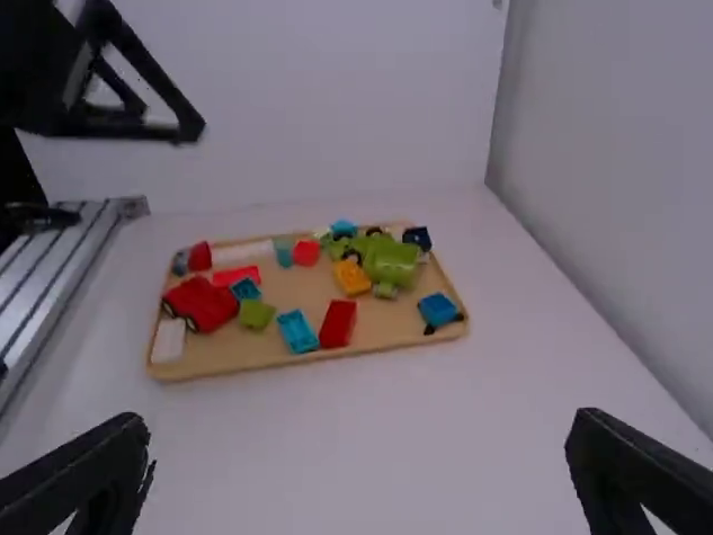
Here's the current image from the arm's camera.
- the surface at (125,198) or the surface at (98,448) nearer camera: The surface at (98,448).
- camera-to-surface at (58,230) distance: 68.1 cm.
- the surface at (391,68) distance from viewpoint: 71.4 cm.
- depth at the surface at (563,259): 65.6 cm.
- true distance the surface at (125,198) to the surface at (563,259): 72.5 cm.
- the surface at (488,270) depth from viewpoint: 62.7 cm.
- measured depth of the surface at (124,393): 46.5 cm.
